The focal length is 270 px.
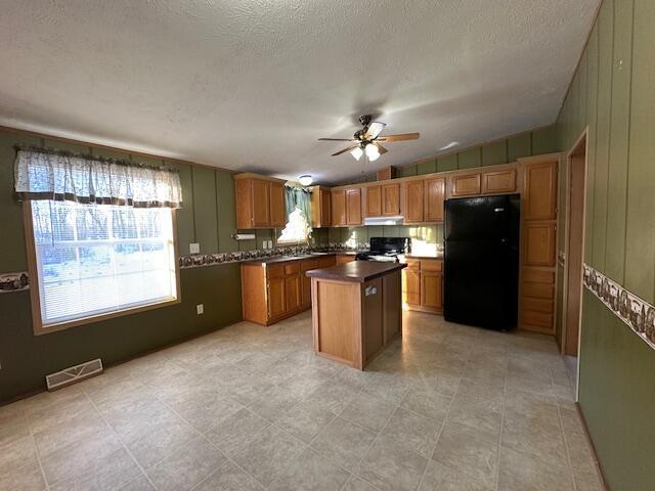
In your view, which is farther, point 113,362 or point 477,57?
point 113,362

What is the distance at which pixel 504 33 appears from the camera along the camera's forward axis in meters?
1.71

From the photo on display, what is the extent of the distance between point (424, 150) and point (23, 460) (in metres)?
5.12

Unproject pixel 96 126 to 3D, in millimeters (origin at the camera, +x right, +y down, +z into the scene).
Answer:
(-2025, -1046, 2352)

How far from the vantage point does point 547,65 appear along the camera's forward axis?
2158mm

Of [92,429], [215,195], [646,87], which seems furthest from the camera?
[215,195]

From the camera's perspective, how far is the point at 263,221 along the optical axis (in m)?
4.20

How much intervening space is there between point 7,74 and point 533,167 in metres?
4.73

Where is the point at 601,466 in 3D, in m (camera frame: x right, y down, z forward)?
(1.49, 1.20, 1.46)

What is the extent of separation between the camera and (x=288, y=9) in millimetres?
1386

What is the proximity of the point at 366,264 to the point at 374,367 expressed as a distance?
118 cm

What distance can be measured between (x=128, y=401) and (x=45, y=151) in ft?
7.59

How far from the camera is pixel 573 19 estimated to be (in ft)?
5.49

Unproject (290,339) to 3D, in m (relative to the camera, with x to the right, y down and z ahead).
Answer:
(-0.48, 1.20, 3.43)

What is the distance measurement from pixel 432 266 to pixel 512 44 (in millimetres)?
2882

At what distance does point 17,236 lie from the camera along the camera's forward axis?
2.30 meters

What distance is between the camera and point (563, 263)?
283 cm

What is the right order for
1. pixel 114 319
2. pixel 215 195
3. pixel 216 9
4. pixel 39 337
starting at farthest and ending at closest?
1. pixel 215 195
2. pixel 114 319
3. pixel 39 337
4. pixel 216 9

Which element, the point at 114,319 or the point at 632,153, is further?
the point at 114,319

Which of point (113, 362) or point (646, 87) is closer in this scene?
point (646, 87)

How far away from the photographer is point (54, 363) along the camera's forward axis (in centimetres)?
250

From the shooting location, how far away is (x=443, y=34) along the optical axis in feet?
5.45

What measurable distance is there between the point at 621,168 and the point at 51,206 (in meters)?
4.11
